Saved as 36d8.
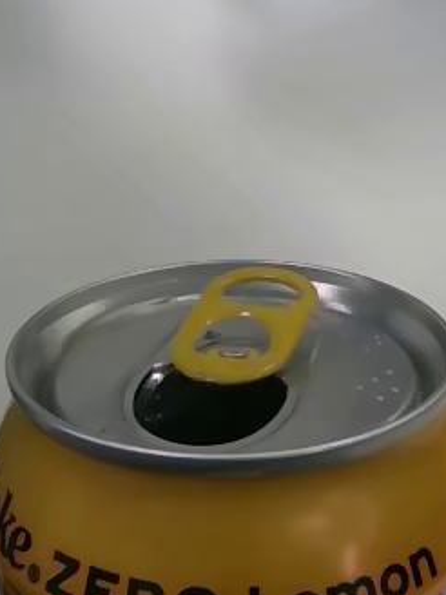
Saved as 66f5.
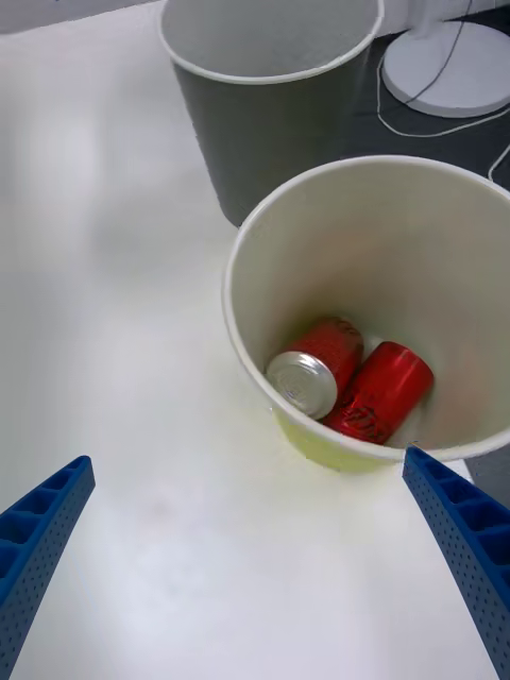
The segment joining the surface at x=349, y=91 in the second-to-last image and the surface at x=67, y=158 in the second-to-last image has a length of 7.6 in.
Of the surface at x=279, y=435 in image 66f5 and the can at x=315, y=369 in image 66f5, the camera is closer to the can at x=315, y=369 in image 66f5.
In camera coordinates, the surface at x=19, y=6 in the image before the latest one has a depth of 27.1 in.
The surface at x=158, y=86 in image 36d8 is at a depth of 20.9 in.
